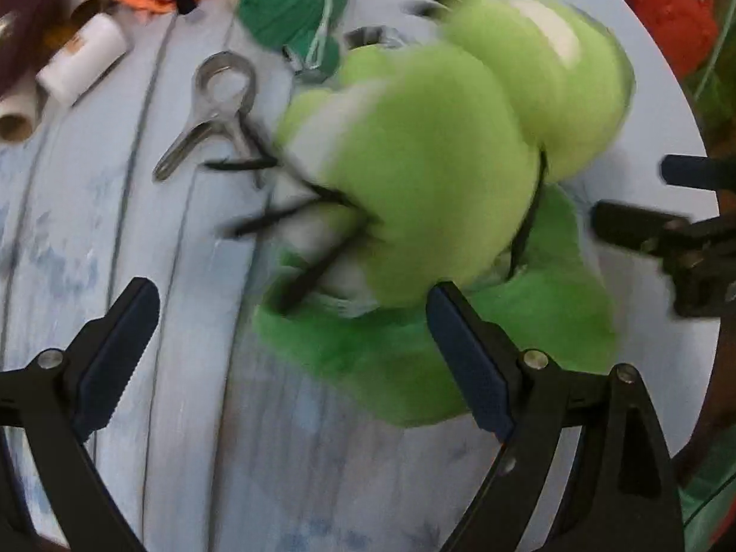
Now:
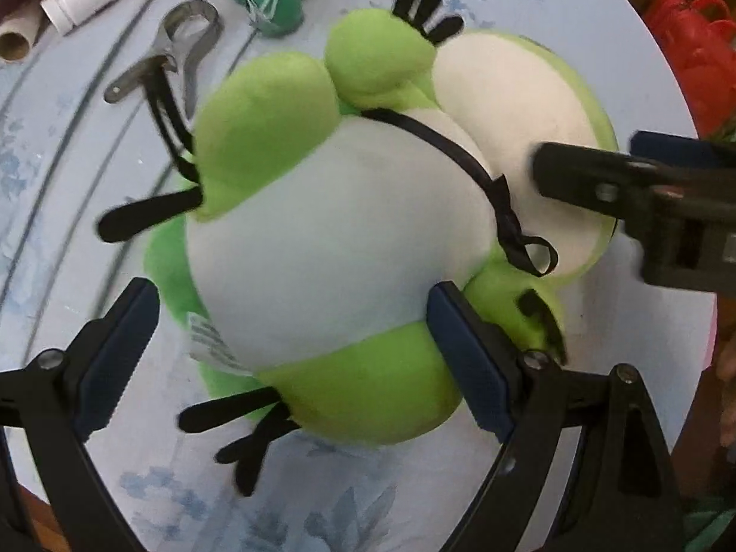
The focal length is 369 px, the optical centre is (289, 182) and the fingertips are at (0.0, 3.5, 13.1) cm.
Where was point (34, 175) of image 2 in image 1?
[93, 276]
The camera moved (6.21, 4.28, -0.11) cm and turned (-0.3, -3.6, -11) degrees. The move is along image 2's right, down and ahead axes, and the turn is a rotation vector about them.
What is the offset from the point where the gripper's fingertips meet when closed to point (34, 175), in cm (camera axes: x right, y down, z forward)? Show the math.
Same point in image 1: (93, 276)
Lens distortion: too large to triangulate
Depth by eye ≈ 23.0 cm
Right of the camera ≈ -19.2 cm
Down from the camera ≈ -0.5 cm
From the fingertips = (right, down, depth) − fingertips = (-19.2, -0.5, 23.0) − (0.0, 3.5, 13.1) = (-19.2, -4.0, 9.9) cm
Between the fingers? no
